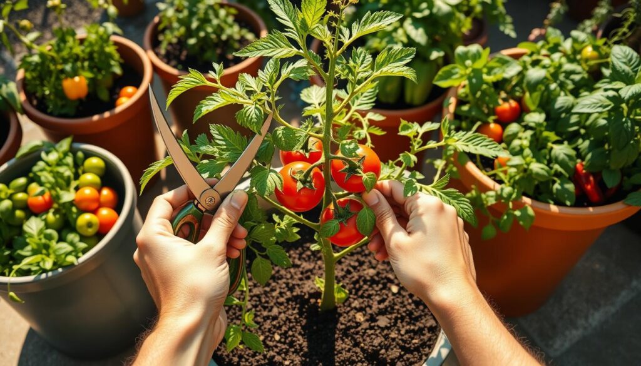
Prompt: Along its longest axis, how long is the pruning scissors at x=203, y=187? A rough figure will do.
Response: about 24 centimetres

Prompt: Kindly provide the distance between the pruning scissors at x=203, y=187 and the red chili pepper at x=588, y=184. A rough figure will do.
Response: about 54 centimetres

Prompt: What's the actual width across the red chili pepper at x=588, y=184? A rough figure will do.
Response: about 2 centimetres

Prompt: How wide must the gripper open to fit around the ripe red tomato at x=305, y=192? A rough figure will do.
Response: about 5 centimetres

